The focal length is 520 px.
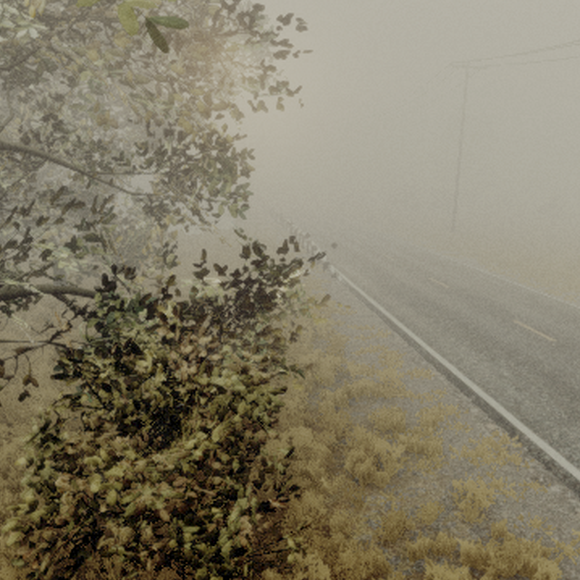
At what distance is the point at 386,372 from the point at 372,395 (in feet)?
2.26

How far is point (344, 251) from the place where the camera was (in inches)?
1254

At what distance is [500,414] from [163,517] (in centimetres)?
757

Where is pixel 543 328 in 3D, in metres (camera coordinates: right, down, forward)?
(7.81, 1.19, 14.97)

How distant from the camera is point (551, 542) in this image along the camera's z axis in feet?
20.5

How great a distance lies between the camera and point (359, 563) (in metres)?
5.85

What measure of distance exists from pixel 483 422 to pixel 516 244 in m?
27.2

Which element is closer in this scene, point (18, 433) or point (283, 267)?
point (283, 267)

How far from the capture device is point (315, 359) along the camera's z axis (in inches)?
500

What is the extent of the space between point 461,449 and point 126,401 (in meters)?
5.68

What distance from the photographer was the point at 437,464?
26.8 ft

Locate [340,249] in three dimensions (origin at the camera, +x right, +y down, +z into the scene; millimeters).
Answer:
(3281, -2353, 32592)

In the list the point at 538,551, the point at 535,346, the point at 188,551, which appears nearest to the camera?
the point at 188,551

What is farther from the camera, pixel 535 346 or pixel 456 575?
pixel 535 346

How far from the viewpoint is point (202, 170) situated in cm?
1002

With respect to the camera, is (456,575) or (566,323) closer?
(456,575)

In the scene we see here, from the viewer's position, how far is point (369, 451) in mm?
8488

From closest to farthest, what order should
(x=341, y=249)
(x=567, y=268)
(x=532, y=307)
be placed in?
(x=532, y=307) → (x=567, y=268) → (x=341, y=249)

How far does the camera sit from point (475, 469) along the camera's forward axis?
8103mm

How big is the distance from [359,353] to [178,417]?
9.09m
